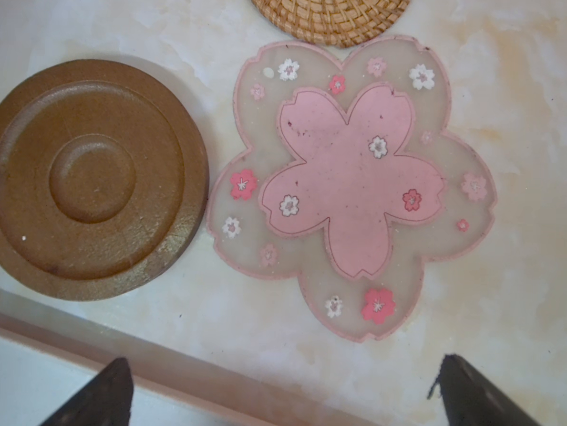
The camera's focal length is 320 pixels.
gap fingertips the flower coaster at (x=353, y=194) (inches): 4.0
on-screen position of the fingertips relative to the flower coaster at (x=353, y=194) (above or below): below
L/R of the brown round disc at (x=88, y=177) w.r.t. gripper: left
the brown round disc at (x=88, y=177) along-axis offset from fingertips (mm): 84
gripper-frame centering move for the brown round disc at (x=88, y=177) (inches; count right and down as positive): [-3.9, -0.9]
